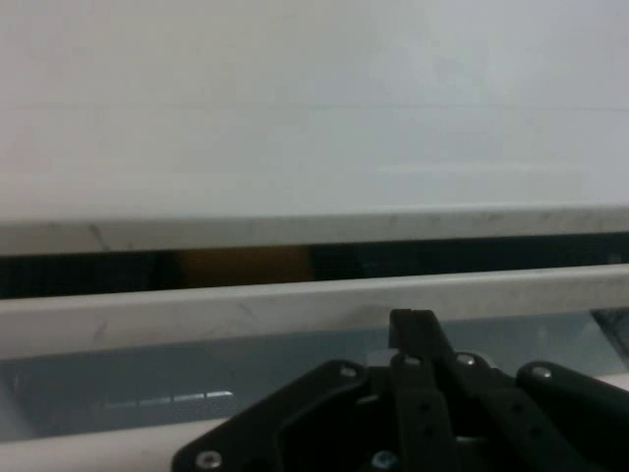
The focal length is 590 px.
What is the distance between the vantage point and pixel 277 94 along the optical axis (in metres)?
0.23

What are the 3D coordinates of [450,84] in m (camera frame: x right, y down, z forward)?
(0.057, -0.064, 0.252)

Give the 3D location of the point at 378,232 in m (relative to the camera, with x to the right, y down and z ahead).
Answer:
(0.022, -0.001, 0.210)

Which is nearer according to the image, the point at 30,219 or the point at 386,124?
the point at 30,219

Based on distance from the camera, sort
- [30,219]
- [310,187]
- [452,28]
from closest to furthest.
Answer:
[30,219] → [310,187] → [452,28]

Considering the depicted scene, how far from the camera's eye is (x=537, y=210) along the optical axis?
220 mm

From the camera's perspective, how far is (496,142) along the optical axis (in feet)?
0.77

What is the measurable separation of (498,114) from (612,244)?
71mm

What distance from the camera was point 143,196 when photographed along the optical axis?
0.19 m

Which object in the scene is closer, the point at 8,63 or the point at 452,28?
the point at 8,63

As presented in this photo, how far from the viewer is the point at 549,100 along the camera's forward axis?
0.26m

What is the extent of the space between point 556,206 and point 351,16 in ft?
0.41

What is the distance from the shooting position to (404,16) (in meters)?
0.28

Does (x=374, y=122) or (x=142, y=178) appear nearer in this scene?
(x=142, y=178)

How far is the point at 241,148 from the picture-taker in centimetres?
20.8

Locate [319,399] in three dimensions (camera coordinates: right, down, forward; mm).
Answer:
(1, 34, 123)

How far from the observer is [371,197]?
20.5 cm

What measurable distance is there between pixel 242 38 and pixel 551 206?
0.14 metres

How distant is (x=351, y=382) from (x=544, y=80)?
19.4cm

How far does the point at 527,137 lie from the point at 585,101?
0.04 metres

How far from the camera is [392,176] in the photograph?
0.698 feet

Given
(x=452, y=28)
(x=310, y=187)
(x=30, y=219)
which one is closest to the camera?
(x=30, y=219)

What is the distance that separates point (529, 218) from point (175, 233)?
5.04 inches
